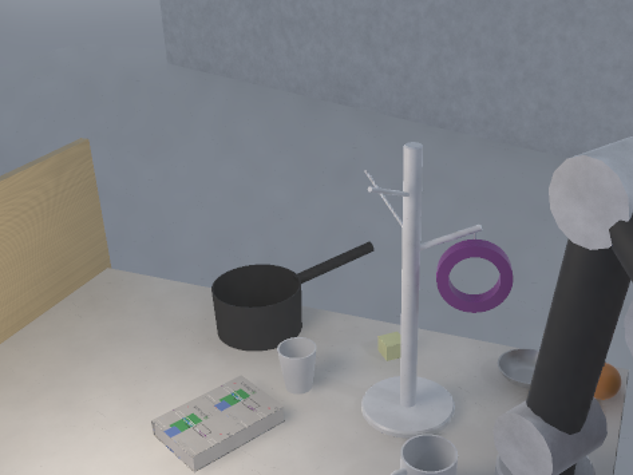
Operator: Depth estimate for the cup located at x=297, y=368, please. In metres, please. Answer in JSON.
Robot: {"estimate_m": 1.3}
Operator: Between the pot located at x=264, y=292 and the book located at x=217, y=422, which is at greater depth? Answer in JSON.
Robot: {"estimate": "pot"}
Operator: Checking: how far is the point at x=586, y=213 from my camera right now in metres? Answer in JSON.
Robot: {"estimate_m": 0.9}
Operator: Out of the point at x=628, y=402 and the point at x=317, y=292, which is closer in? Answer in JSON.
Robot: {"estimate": "point at x=628, y=402"}
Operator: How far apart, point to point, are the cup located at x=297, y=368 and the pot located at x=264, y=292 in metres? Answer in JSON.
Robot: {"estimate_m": 0.3}
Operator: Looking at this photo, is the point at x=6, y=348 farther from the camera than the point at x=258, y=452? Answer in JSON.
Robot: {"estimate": true}
